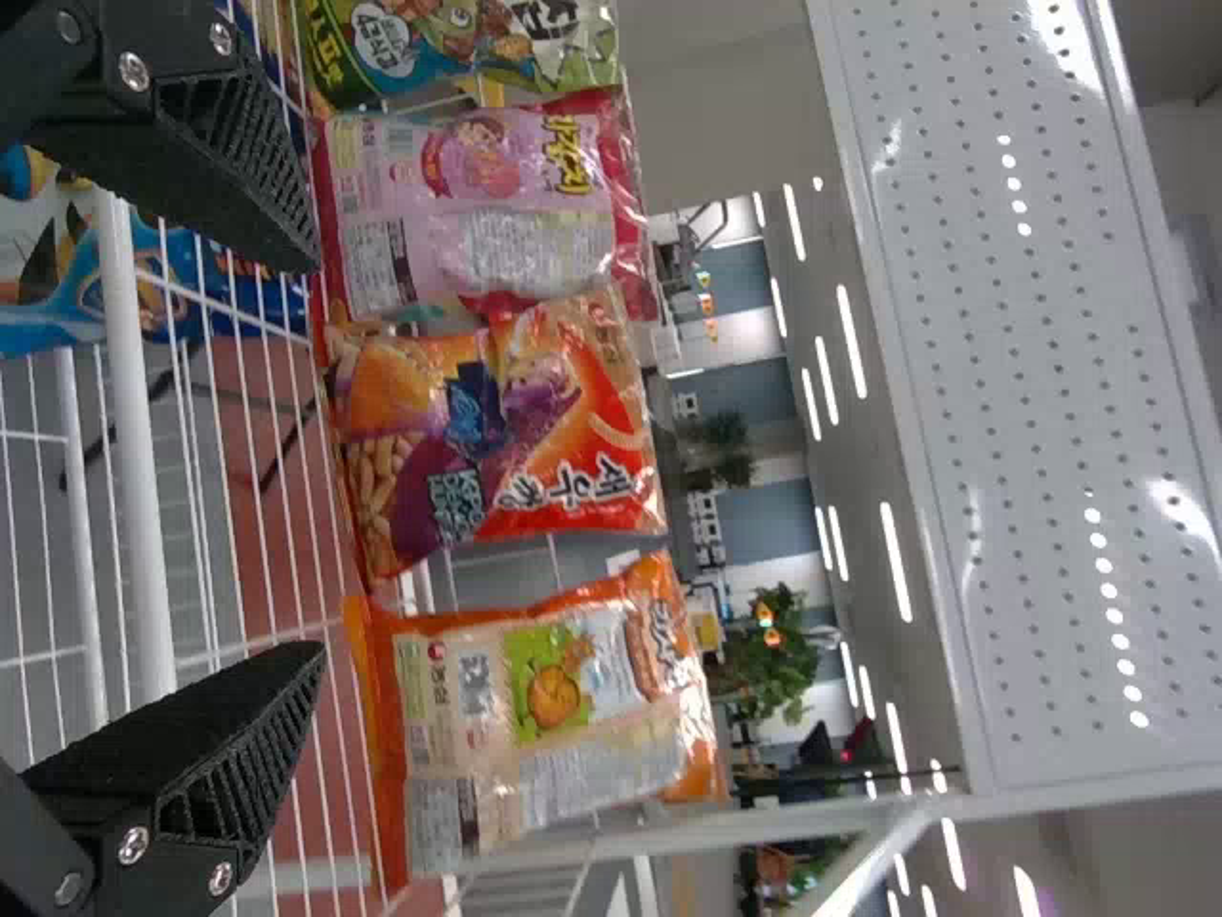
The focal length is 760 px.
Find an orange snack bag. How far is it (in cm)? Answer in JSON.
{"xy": [524, 721], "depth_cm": 43.0}
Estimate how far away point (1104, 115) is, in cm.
49.1
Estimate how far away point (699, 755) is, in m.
0.496
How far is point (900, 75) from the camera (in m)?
0.506
